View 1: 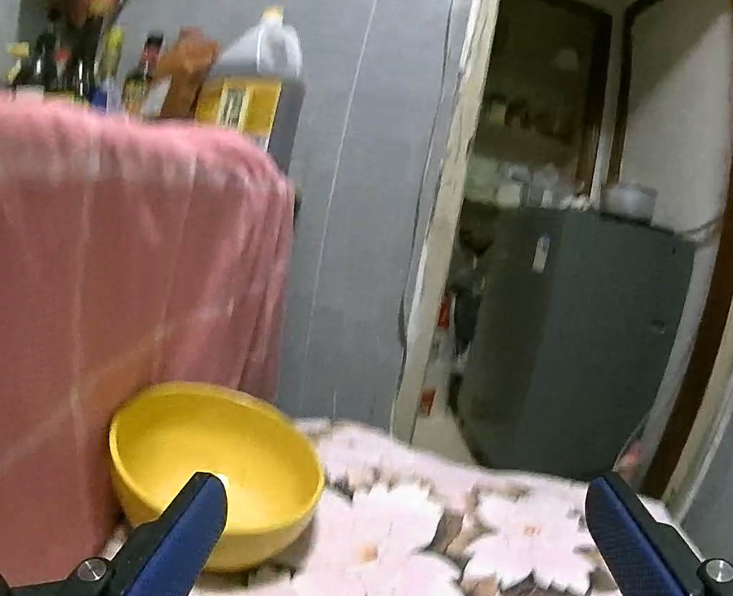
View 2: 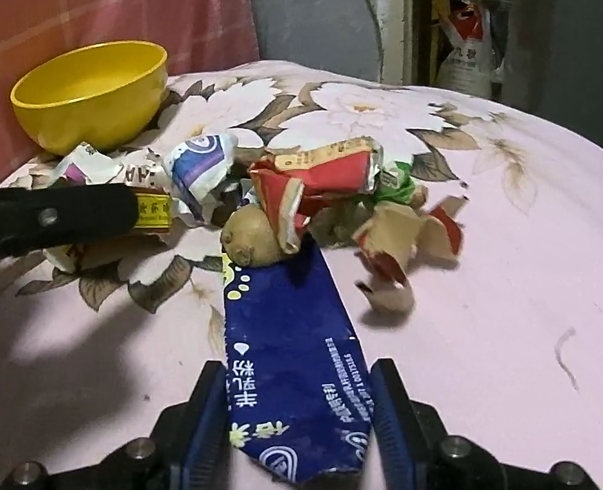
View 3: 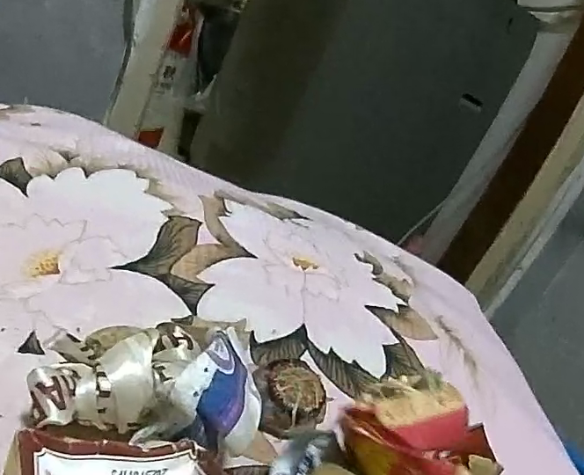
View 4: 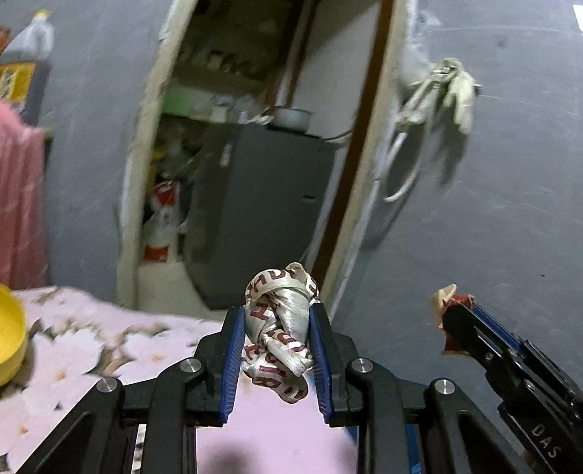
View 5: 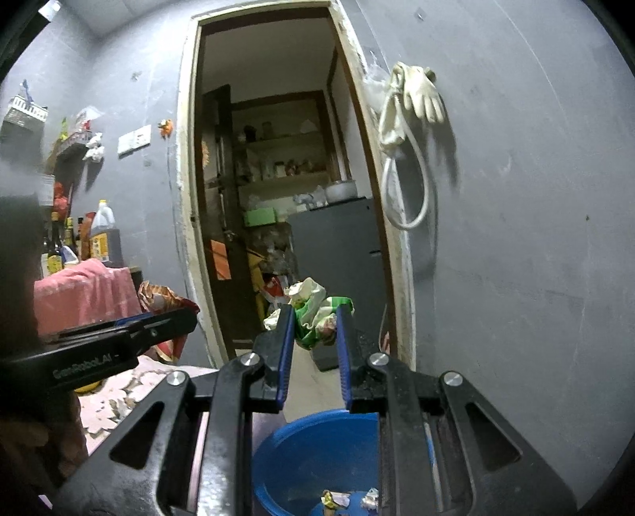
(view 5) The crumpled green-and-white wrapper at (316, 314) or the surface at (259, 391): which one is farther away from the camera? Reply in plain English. Of the crumpled green-and-white wrapper at (316, 314) and the surface at (259, 391), the one with the larger depth is the crumpled green-and-white wrapper at (316, 314).
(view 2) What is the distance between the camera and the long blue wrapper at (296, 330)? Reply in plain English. Relative to the camera, the long blue wrapper at (296, 330) sits at a depth of 13.0 cm.
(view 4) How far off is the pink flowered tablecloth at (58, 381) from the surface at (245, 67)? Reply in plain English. The distance of the surface at (245, 67) from the pink flowered tablecloth at (58, 381) is about 206.5 cm.
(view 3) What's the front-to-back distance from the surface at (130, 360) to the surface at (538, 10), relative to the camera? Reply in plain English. Depth-wise, the surface at (538, 10) exceeds the surface at (130, 360) by 102.8 cm.
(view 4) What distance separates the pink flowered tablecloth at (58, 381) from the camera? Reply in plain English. Measured from the camera, the pink flowered tablecloth at (58, 381) is 19.2 cm away.
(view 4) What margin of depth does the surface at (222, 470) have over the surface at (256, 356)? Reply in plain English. The depth gap between the surface at (256, 356) and the farther surface at (222, 470) is 7.6 cm.
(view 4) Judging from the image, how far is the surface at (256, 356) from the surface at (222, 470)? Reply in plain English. Taking depth into account, the surface at (256, 356) and the surface at (222, 470) are 18.6 cm apart.
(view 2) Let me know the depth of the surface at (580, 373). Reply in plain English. The surface at (580, 373) sits 10.8 cm from the camera.
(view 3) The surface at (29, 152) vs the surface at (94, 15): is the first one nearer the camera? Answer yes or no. Yes.
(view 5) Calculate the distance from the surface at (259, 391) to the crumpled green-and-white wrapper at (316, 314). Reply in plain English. The 3D distance between the surface at (259, 391) and the crumpled green-and-white wrapper at (316, 314) comes to 5.9 cm.
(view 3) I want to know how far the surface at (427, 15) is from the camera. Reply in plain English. From the lens, the surface at (427, 15) is about 105.8 cm away.
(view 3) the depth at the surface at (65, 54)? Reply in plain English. From where the picture was taken, the surface at (65, 54) is about 57.5 cm away.
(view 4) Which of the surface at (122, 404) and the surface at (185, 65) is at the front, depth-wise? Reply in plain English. Looking at the surface at (122, 404) and the surface at (185, 65), what sits nearer the lens is the surface at (122, 404).
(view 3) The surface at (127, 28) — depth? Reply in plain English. The camera is separated from the surface at (127, 28) by 58.7 cm.
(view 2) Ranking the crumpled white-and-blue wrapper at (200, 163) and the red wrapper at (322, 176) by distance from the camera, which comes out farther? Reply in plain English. Measured from the camera, the farther of the crumpled white-and-blue wrapper at (200, 163) and the red wrapper at (322, 176) is the crumpled white-and-blue wrapper.
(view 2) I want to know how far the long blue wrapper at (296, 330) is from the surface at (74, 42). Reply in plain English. The distance separating the long blue wrapper at (296, 330) and the surface at (74, 42) is roughly 36.9 cm.
